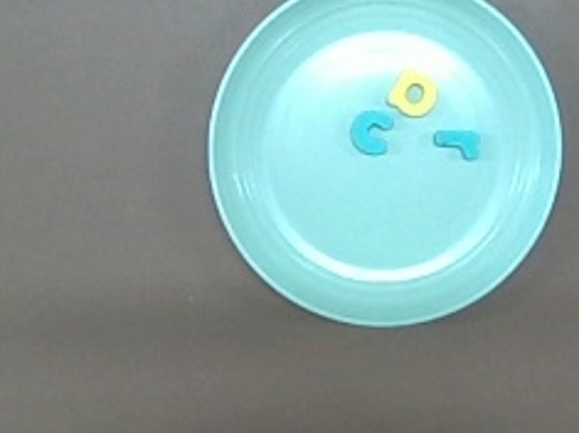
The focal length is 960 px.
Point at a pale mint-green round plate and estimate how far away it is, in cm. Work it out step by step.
Location: (383, 202)
Edge pixels: (210, 148), (560, 148)
Apparent size = 560 - 210 = 350 px
Real size ≈ 19.6 cm
Distance = focal length * real size / apparent size = 960 * 19.6 / 350 = 53.8 cm
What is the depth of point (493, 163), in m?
0.55
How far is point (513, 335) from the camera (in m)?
0.58
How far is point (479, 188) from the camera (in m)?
0.56
